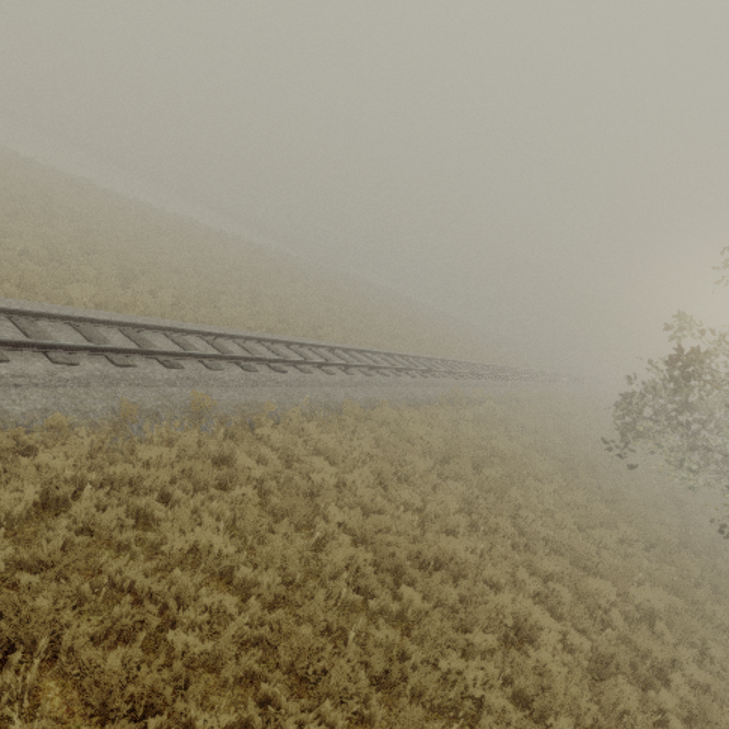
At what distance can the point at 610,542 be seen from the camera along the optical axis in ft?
39.3

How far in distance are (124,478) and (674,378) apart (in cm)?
1217

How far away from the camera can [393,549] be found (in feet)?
25.8

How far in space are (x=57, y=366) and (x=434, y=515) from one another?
776 cm

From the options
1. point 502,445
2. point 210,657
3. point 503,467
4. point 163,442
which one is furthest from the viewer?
point 502,445

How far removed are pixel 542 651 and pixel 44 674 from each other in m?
6.26

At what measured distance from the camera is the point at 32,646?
482cm

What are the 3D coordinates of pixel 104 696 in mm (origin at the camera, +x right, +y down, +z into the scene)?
(-2377, 3078, 4430)

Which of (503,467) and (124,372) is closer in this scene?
(124,372)

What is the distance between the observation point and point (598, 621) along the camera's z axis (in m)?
8.68

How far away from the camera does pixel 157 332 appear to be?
41.4 feet

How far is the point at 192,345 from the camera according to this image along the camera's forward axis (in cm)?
1271

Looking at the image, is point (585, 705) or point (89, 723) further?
point (585, 705)

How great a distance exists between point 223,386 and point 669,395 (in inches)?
607

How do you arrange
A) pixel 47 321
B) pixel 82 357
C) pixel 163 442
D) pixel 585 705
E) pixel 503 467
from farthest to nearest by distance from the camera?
pixel 503 467, pixel 47 321, pixel 82 357, pixel 163 442, pixel 585 705

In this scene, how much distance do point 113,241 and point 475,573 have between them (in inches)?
814

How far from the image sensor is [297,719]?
4.49 meters

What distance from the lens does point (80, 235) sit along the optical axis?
2071cm

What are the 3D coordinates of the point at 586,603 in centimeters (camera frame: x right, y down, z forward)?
(443, 477, 889)

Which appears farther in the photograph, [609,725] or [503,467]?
[503,467]

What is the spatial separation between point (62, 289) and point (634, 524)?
17.9 metres
